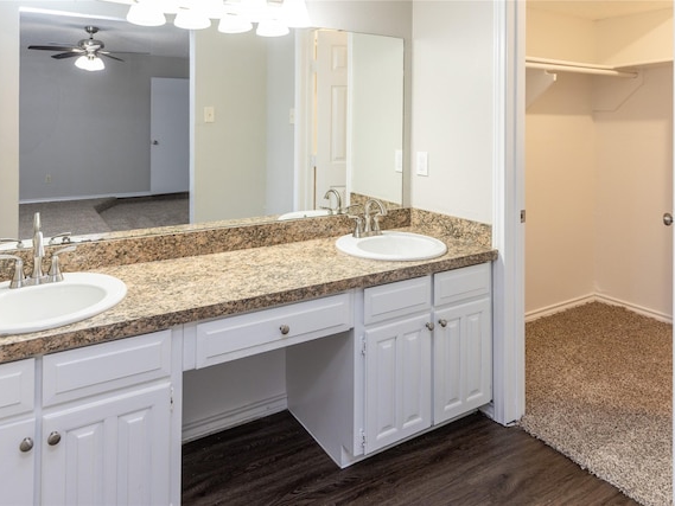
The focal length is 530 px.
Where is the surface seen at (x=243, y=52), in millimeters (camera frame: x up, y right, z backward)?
(802, -375, -2123)

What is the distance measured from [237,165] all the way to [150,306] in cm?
87

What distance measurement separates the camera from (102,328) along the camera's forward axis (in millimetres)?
1316

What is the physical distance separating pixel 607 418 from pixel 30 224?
7.80 ft

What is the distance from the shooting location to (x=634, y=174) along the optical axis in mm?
3528

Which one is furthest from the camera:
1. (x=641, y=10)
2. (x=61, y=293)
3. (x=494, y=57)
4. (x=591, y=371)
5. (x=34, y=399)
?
(x=641, y=10)

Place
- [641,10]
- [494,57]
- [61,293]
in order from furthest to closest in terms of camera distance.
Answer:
[641,10]
[494,57]
[61,293]

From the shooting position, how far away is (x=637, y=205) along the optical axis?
3.54 meters

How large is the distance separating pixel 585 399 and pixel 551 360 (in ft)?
1.45

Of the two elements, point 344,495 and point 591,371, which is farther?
point 591,371

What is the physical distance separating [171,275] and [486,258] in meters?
1.20

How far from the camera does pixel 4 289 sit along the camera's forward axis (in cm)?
155

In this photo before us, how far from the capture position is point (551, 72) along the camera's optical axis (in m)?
2.96

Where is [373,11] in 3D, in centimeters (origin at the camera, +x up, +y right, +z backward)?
(108, 16, -237)

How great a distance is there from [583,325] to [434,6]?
86.6 inches

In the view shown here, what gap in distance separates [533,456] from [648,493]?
387 mm

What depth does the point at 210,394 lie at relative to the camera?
7.10 feet

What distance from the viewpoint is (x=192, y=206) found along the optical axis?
209 cm

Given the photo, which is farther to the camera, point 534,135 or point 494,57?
point 534,135

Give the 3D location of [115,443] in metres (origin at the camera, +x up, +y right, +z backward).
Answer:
(-0.50, -0.58, -1.40)

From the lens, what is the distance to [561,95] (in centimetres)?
345

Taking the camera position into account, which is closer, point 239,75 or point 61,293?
point 61,293

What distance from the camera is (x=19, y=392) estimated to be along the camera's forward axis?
49.1 inches
